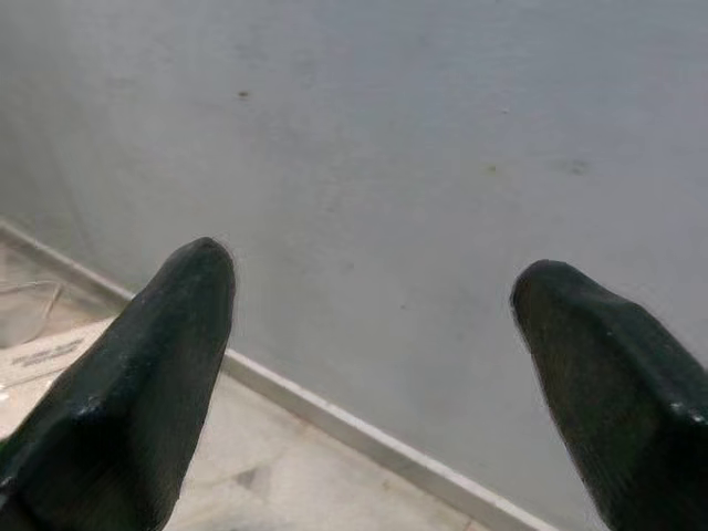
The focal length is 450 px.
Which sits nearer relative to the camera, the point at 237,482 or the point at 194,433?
the point at 194,433

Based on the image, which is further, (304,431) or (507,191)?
(304,431)

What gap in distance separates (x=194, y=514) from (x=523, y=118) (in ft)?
2.779

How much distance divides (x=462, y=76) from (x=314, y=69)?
18.0 centimetres

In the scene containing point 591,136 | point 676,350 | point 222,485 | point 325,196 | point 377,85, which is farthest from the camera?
point 222,485

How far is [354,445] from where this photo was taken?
3.008ft

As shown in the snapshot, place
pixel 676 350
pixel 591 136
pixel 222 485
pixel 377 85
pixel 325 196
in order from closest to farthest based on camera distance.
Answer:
pixel 676 350
pixel 591 136
pixel 377 85
pixel 325 196
pixel 222 485

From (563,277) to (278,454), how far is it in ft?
3.046

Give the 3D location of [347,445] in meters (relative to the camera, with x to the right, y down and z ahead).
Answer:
(-0.010, 0.381, 0.929)

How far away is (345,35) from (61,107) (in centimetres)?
65.6

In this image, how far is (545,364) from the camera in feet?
0.291

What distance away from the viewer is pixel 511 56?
41.4cm

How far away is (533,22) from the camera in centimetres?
39.1

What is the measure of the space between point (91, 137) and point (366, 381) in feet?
2.264

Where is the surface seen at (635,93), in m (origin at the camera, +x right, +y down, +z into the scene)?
(0.241, -0.143, 0.379)

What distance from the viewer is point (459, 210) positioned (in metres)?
0.526

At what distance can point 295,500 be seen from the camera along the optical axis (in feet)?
2.775

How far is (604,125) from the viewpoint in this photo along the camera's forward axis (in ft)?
1.327

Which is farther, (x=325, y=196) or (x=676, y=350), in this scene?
(x=325, y=196)

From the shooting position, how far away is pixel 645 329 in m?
0.069

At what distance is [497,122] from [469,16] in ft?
0.335

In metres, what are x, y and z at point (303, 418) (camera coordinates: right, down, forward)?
(-0.106, 0.339, 0.966)

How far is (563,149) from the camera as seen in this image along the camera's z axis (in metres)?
0.433
